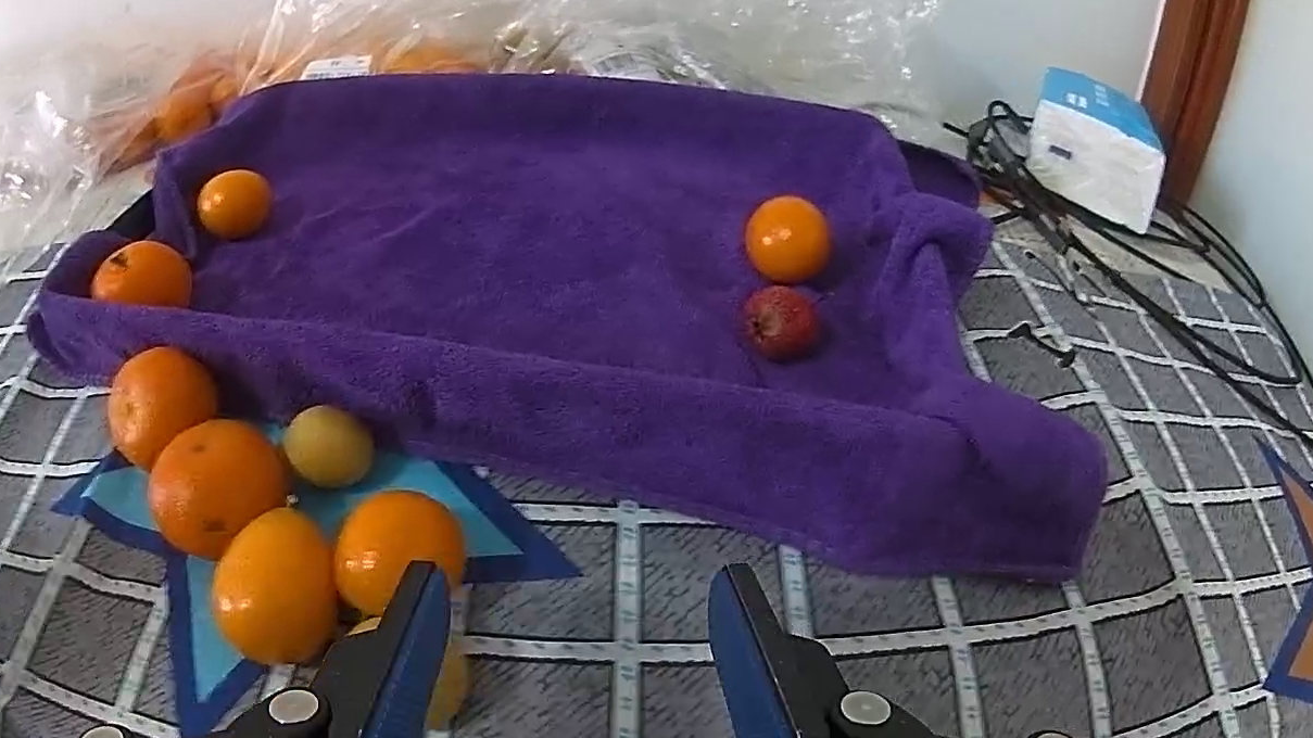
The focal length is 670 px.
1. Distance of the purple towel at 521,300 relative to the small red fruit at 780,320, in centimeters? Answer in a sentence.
In the real scene, the small red fruit at 780,320 and the purple towel at 521,300 are separated by 8.8 centimeters, point to point.
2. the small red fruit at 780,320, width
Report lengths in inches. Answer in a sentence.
A grasp on the small red fruit at 780,320 requires a jaw opening of about 0.9 inches.
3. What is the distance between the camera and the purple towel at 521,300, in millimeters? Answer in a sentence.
From the lens, the purple towel at 521,300 is about 230 millimeters away.
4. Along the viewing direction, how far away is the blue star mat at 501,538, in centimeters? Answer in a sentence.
The blue star mat at 501,538 lies at roughly 17.3 centimeters from the camera.
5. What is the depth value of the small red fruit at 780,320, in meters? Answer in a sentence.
From where the picture was taken, the small red fruit at 780,320 is about 0.198 meters away.
